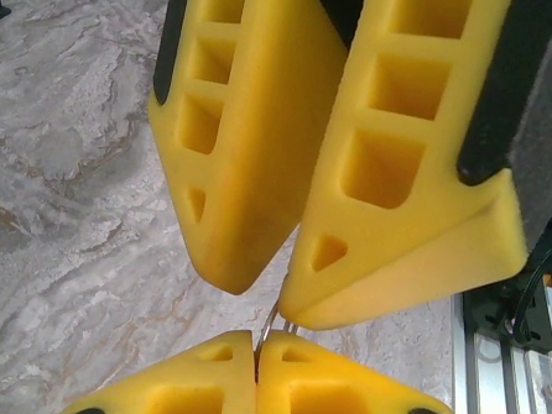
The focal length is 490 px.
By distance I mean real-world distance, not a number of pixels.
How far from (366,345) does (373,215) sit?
0.313 meters

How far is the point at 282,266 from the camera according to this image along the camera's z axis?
0.385m

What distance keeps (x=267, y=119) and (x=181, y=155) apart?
18mm

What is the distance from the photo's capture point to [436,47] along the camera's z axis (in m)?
0.062

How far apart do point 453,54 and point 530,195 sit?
0.073 ft

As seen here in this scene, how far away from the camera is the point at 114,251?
0.354m

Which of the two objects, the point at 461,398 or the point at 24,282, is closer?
the point at 24,282

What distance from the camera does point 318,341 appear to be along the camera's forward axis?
0.352 metres

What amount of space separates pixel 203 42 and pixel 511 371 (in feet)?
1.251

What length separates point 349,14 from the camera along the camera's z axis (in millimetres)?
101

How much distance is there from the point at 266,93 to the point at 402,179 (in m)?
0.029

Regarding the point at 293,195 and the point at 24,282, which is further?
the point at 24,282

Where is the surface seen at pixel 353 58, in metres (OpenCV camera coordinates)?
(0.011, -0.021, 0.070)

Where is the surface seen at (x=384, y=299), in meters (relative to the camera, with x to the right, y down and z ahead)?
(0.016, 0.014, 0.076)

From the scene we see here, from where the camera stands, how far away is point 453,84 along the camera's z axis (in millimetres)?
61

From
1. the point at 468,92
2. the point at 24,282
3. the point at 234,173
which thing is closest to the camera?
the point at 468,92

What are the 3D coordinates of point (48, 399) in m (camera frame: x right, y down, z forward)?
(-0.133, 0.113, 0.282)

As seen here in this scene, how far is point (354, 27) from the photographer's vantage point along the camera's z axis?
0.339 ft

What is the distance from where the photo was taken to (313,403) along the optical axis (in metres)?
0.074

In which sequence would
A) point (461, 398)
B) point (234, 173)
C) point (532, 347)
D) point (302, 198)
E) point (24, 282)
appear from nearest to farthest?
point (234, 173)
point (302, 198)
point (24, 282)
point (461, 398)
point (532, 347)

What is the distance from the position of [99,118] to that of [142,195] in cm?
10.0

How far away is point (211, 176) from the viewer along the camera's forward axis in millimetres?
85

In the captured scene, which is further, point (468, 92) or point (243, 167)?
point (243, 167)
